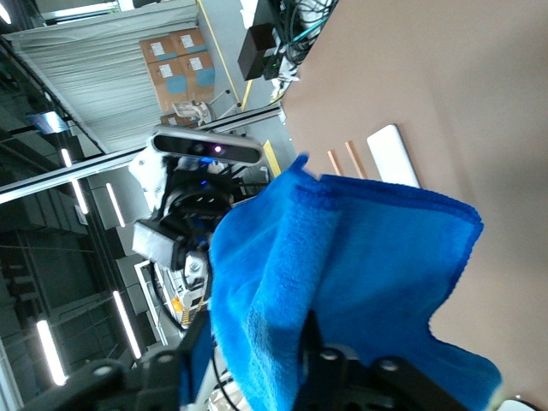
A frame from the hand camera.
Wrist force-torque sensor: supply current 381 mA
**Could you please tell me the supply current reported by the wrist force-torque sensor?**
381 mA

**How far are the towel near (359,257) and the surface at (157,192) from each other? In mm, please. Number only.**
230

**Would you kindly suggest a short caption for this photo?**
Robot gripper holding a blue cloth

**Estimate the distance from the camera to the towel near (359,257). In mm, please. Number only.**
150

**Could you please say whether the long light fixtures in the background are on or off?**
They are on

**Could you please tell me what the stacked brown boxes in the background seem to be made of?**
Cardboard

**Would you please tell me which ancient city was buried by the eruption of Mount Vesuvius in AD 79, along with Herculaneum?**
Pompeii

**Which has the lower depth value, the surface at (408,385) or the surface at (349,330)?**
surface at (408,385)

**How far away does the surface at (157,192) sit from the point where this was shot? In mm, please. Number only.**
320

